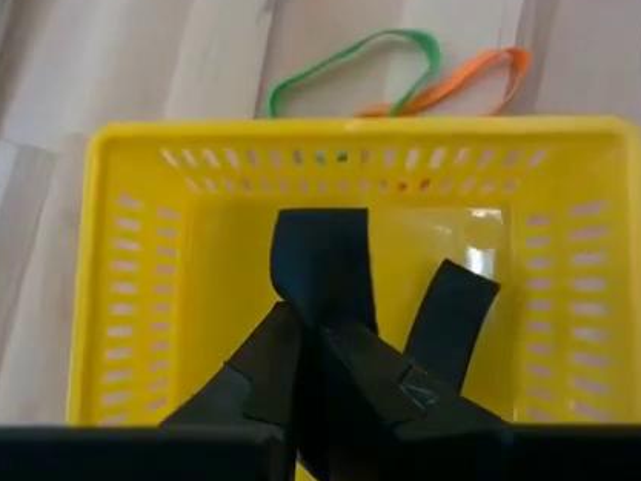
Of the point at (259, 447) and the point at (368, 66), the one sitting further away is the point at (368, 66).
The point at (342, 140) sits fourteen centimetres from the camera.
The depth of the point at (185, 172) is seventeen centimetres.
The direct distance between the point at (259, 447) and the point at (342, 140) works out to twelve centimetres.
